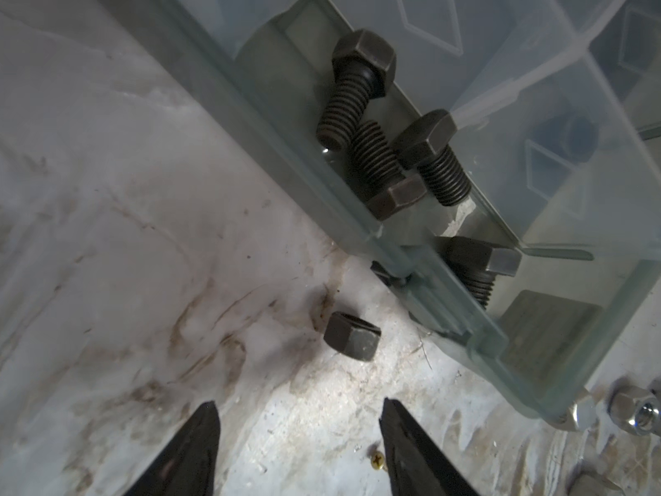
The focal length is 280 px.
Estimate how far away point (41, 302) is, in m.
0.101
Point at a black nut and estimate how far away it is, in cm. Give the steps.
Position in the image: (353, 335)
Opposite edges: (327, 326), (377, 347)
Apparent size = √((377 - 327)² + (347 - 326)²) = 54 px
Actual size ≈ 2.0 cm
Depth = focal length × actual size / apparent size = 280 × 2.0 / 54 = 10.4 cm
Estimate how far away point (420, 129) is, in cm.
10.6
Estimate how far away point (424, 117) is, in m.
0.109
